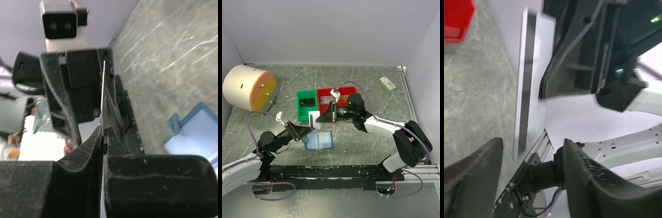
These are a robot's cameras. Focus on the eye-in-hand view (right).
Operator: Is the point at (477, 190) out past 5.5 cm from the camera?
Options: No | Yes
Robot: Yes
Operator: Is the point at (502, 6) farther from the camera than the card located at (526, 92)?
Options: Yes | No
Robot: Yes
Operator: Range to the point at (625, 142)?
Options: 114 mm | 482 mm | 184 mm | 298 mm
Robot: 482 mm
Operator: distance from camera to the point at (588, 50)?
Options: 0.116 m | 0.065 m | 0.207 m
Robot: 0.207 m
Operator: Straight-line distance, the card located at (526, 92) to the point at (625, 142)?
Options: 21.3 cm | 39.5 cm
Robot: 39.5 cm
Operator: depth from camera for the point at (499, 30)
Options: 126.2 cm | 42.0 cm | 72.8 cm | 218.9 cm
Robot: 72.8 cm
